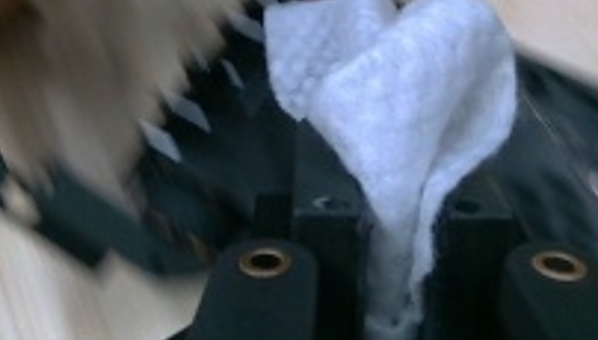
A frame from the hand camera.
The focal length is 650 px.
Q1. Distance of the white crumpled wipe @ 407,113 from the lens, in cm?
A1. 8.5 centimetres.

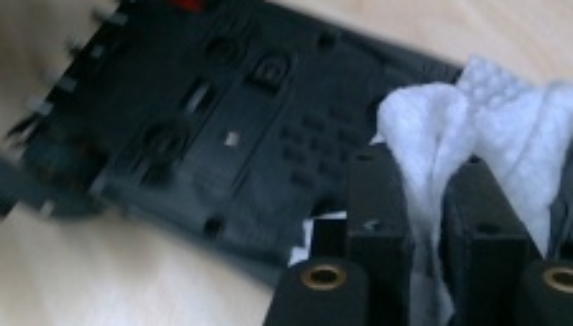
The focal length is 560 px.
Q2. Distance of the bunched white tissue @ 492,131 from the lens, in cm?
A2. 9.5 centimetres.

